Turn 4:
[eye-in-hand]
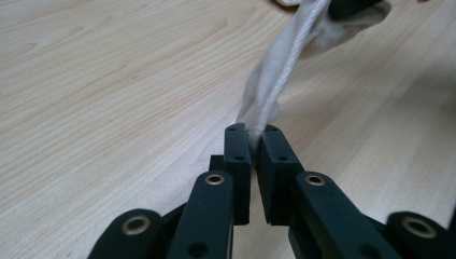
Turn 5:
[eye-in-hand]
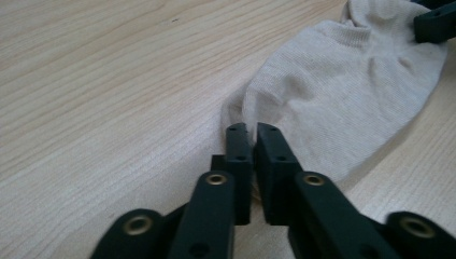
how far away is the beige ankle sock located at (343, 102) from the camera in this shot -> 14.0cm
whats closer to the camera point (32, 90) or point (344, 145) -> Point (344, 145)
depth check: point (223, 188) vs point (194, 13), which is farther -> Point (194, 13)
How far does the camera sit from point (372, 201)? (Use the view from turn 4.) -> 15.2cm
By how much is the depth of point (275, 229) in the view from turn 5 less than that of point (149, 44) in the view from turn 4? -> 13.0cm
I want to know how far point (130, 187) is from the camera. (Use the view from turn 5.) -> 12.1cm
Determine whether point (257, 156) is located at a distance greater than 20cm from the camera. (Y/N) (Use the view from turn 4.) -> N
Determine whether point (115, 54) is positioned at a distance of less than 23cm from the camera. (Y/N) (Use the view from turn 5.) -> Y
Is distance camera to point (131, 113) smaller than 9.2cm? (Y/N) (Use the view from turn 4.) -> N
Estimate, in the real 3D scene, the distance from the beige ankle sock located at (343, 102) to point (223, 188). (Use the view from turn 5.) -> 10.7cm
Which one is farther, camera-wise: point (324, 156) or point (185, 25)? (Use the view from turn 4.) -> Point (185, 25)
